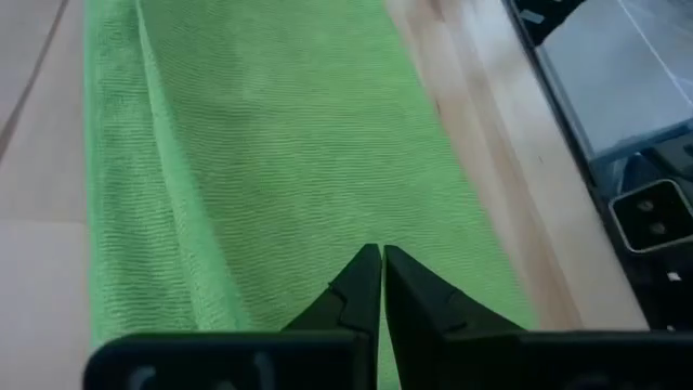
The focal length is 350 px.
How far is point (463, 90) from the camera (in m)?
0.281
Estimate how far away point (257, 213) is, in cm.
16.5
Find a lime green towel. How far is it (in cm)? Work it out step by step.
Location: (271, 156)
Edge pixels: (88, 172), (452, 156)
Apparent span = √((452 − 88)² + (172 − 156)²) = 364 px
Physical span ≈ 20.2 cm
Depth = focal length × physical span / apparent span = 350 × 20.2 / 364 = 19.4 cm
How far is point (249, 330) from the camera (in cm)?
13.9
